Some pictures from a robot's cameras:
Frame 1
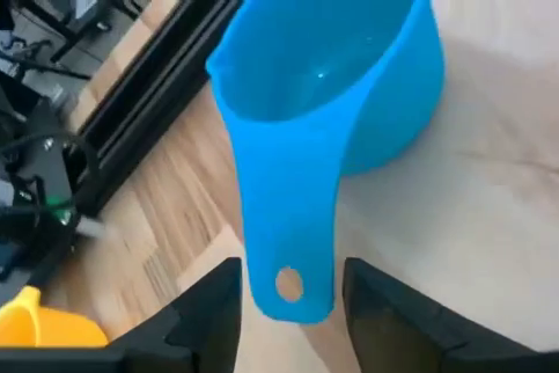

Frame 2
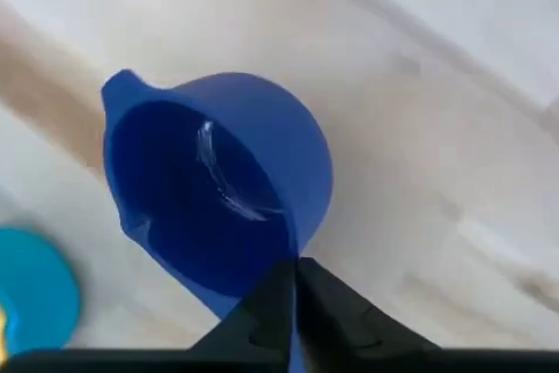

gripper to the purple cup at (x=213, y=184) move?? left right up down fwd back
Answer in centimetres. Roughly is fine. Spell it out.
three centimetres left, one centimetre up, six centimetres forward
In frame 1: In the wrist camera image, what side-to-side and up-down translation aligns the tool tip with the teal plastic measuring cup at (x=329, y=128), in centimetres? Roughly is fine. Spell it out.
one centimetre right, four centimetres up
